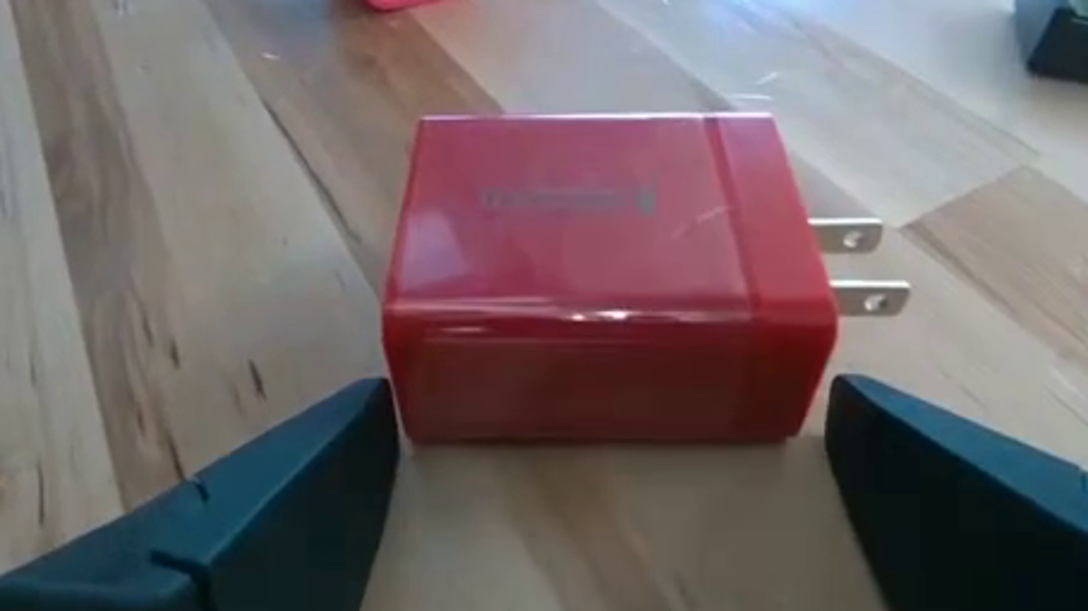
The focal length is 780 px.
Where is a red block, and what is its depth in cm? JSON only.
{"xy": [609, 300], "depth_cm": 9.6}
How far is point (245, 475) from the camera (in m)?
0.075
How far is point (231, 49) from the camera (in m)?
0.184
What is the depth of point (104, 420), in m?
0.116
